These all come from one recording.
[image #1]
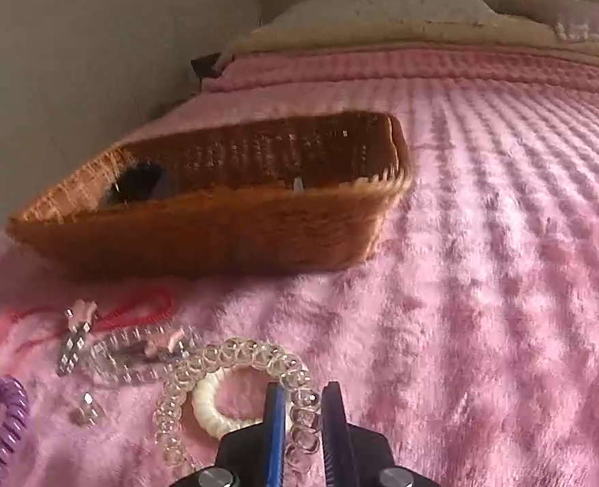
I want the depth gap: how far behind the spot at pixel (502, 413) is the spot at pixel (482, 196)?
16.9 centimetres.

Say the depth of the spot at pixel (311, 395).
11.9 centimetres.

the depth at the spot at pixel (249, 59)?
111.6 centimetres.

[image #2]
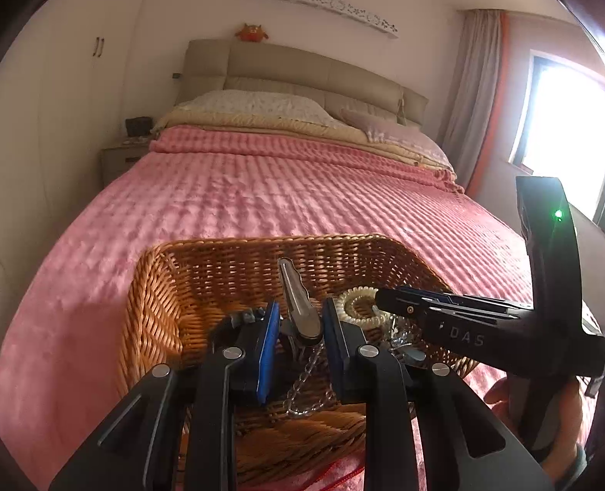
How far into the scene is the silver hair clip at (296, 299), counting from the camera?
12.4 centimetres.

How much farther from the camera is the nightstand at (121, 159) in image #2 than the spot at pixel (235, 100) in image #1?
24.1 centimetres.

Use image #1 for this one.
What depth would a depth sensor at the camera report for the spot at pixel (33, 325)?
25.5 centimetres.

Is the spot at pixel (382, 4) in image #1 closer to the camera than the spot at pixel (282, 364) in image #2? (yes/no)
No.

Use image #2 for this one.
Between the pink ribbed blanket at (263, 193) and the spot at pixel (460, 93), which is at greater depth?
The spot at pixel (460, 93).

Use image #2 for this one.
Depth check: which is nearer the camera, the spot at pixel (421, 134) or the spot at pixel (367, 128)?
The spot at pixel (367, 128).

